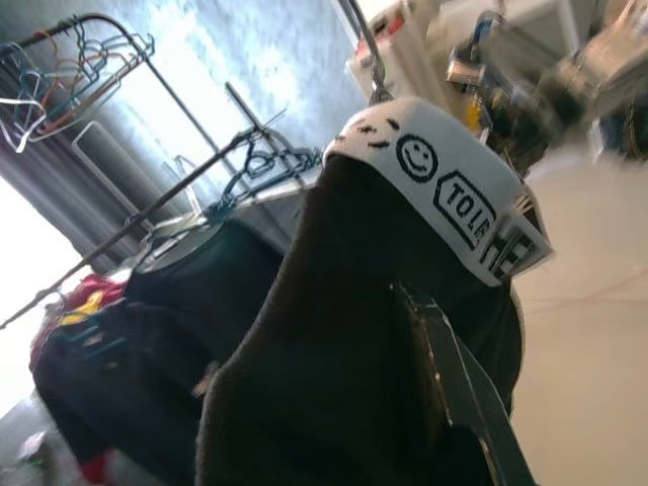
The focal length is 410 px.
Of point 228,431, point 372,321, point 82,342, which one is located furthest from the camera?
point 82,342

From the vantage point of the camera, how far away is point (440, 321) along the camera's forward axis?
8.5cm

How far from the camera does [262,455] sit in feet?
0.245

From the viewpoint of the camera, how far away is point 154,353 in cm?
81.5

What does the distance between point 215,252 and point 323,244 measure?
0.800 m

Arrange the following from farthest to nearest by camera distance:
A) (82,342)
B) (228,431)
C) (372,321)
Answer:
(82,342) → (372,321) → (228,431)

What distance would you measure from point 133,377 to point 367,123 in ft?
2.837

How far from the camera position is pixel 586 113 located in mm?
302

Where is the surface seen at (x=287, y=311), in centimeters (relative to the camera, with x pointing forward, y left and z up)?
(10.0, 1.0, -1.7)

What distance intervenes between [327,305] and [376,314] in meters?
0.013

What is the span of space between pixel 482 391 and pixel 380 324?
35mm

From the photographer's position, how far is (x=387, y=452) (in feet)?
0.263

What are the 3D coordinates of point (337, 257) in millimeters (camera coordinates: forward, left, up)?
(112, -3, -5)

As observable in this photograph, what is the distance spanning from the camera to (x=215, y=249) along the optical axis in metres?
0.879

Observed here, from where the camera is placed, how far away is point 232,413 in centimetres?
7.6

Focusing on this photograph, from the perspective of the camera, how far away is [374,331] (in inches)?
3.96

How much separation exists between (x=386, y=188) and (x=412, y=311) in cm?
4.6

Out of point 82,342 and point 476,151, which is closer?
point 476,151

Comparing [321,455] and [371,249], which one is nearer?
[321,455]

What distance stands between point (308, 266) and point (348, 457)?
0.047 meters

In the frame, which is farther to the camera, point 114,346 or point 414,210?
point 114,346

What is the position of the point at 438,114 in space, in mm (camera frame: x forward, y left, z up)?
(129, -36, 40)

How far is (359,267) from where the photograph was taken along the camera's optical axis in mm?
113
